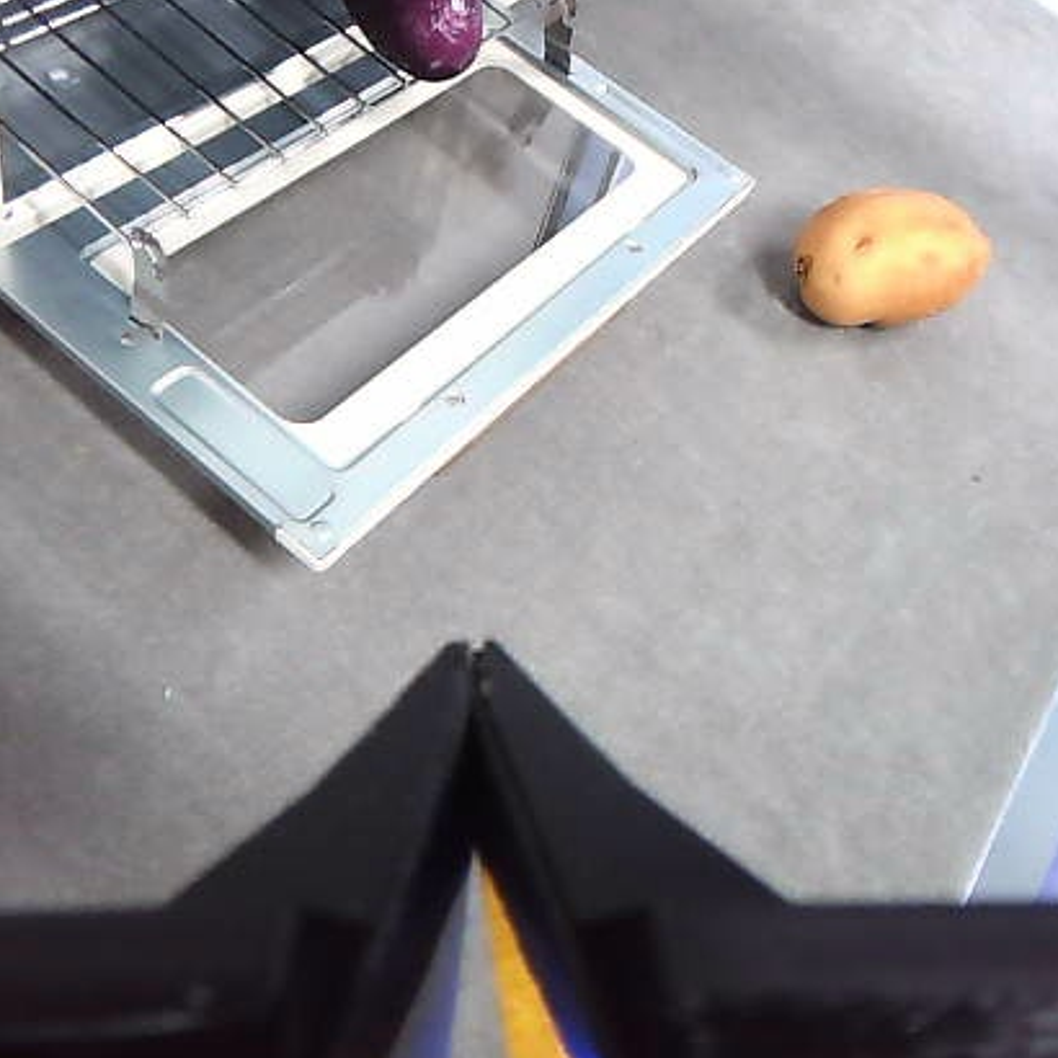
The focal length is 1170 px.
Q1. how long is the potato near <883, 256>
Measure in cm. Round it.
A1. Approximately 9 cm.

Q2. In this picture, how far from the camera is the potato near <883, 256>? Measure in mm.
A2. Maybe 524 mm.

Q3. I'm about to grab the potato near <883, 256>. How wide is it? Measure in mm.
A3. Around 61 mm across.

